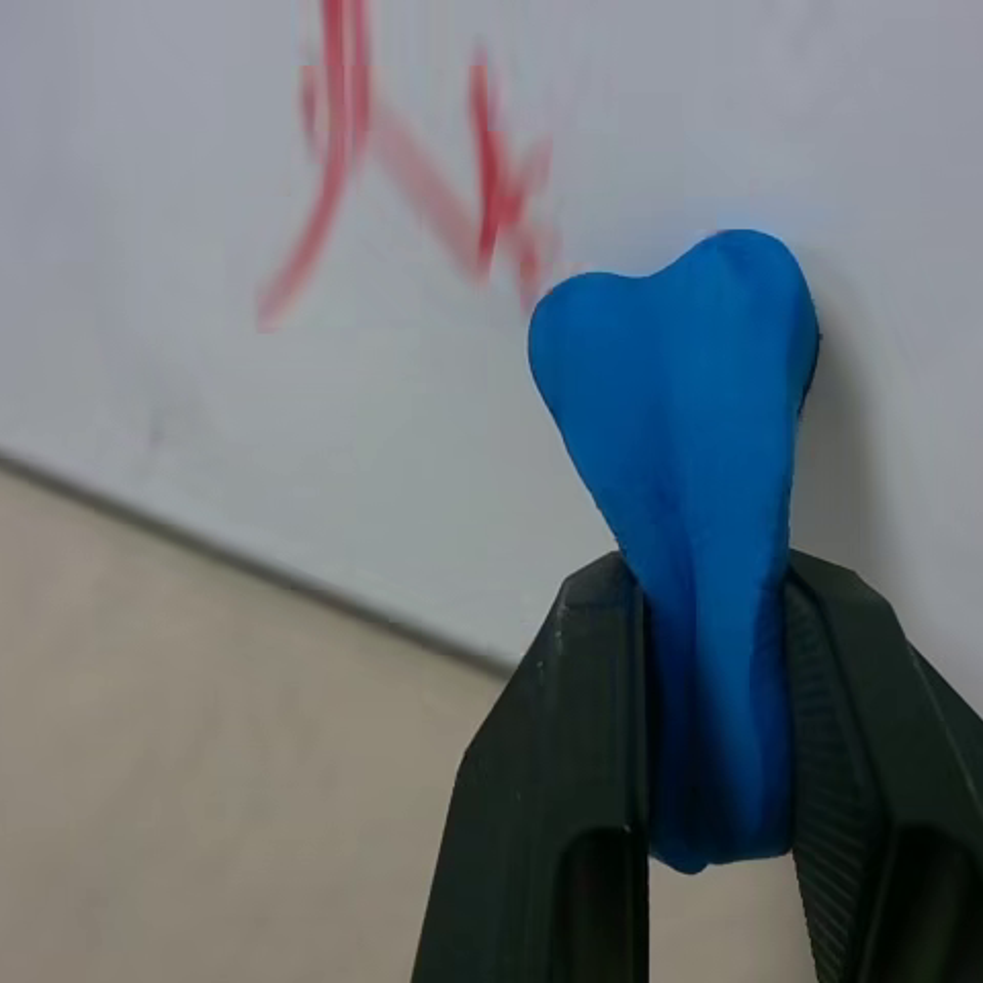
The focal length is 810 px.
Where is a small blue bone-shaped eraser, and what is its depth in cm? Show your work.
Location: (670, 373)
Edge pixels: (656, 272), (789, 804)
Size in pixels = √((789 − 656)² + (804 − 272)²) = 548 px
Actual size ≈ 6.1 cm
Distance = focal length × actual size / size in pixels = 810 × 6.1 / 548 = 9.0 cm
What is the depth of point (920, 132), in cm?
8.7
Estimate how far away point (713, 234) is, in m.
0.098
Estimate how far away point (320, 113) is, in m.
0.107
